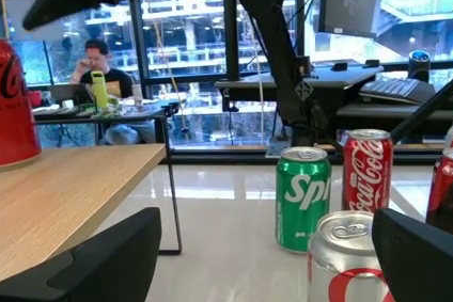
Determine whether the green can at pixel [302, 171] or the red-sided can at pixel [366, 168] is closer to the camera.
The green can sits closer.
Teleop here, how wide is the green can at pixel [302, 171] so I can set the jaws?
Around 2.4 inches, I'd say.
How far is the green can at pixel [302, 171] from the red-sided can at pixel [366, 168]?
About 5.1 inches.
